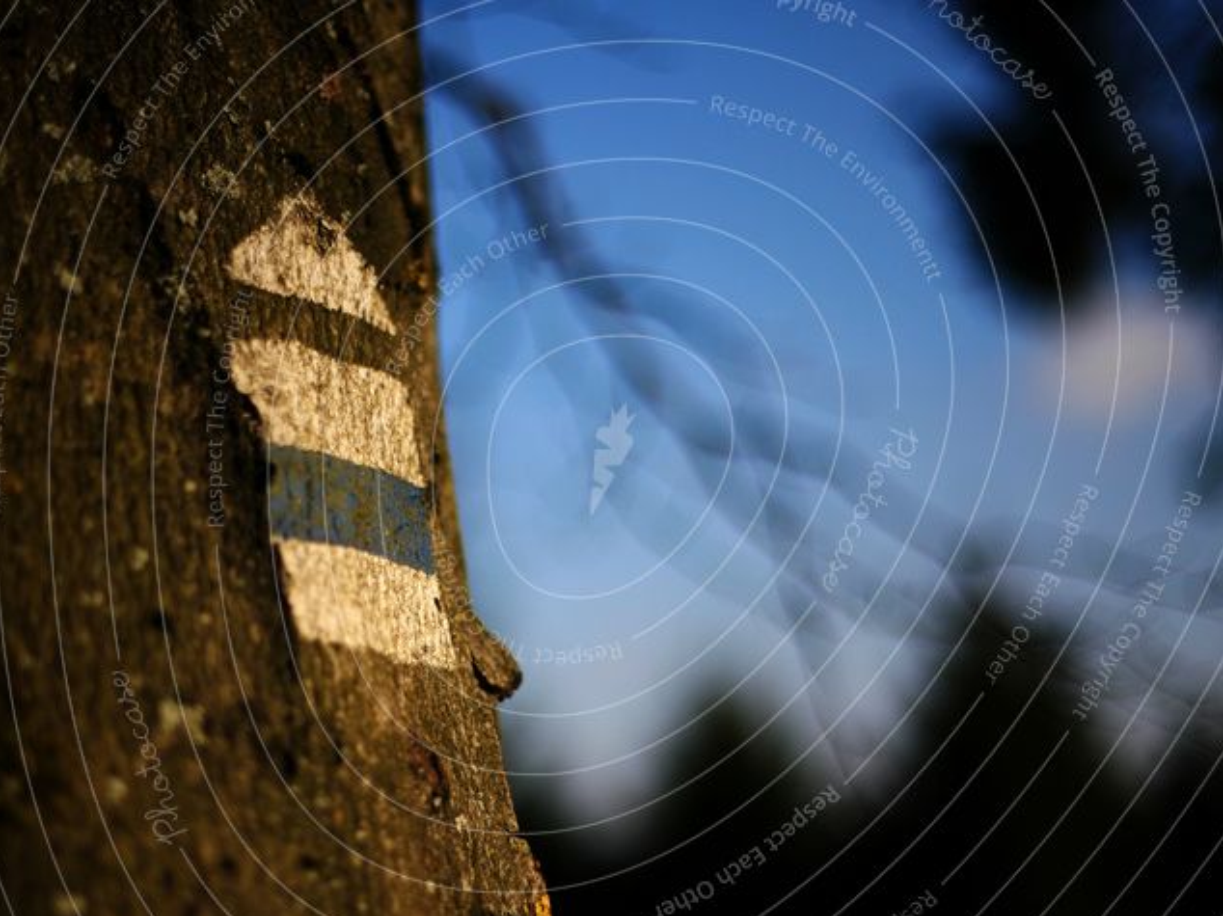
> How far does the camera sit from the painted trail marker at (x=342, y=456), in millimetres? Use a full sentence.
The distance from the camera to the painted trail marker at (x=342, y=456) is 507 millimetres.
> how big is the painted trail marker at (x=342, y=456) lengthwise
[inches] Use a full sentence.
A ruler laid along the painted trail marker at (x=342, y=456) would read about 6.2 inches.
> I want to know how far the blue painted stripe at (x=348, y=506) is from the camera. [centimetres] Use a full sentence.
The camera sees the blue painted stripe at (x=348, y=506) at a depth of 49.8 centimetres.
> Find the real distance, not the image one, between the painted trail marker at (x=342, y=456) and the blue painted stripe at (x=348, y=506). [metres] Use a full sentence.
A straight line from the painted trail marker at (x=342, y=456) to the blue painted stripe at (x=348, y=506) would be 0.019 metres long.
